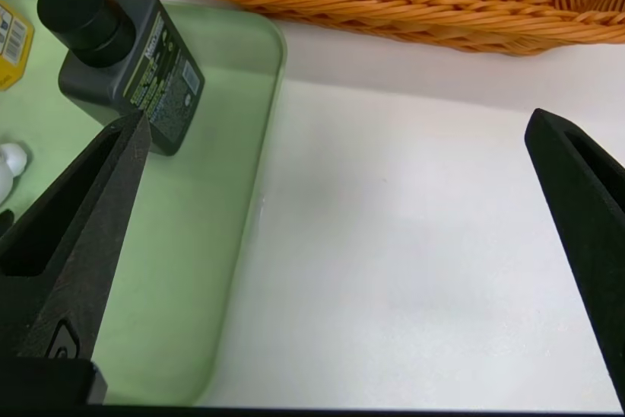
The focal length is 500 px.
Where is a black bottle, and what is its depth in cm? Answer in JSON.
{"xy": [128, 72], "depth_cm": 24.7}
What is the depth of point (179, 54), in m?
0.298
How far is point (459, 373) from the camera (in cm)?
28.5
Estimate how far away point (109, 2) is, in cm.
22.3
